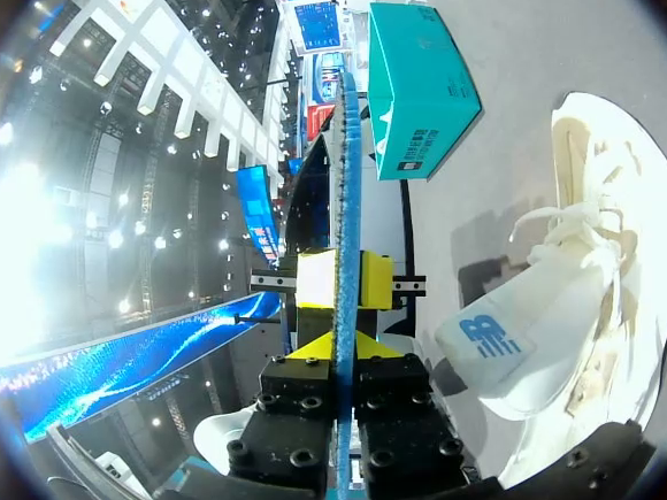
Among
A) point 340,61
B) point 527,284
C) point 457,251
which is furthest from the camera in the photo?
point 340,61

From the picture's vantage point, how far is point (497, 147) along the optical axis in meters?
0.257

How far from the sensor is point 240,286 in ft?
22.379

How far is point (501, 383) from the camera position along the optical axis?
62 millimetres

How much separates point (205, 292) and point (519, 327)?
6.632 m

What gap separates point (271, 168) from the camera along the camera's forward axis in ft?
23.428

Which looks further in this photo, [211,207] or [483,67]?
[211,207]

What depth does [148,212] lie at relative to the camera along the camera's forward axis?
13.162 feet

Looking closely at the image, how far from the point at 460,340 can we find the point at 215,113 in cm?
731.1

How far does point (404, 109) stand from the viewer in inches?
11.85

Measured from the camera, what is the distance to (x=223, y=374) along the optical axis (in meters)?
6.028

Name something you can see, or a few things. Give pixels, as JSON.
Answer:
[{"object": "insole", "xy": [347, 153]}, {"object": "shoe", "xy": [581, 269]}]

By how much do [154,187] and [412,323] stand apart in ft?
17.728

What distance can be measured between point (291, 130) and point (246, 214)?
3.126 metres

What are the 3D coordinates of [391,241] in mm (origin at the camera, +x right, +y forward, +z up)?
(616, 2545, 86)

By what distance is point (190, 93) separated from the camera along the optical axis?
4.222m

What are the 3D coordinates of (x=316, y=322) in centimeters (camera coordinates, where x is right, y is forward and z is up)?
(-1.3, 17.7, -5.4)

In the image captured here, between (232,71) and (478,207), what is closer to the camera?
(478,207)
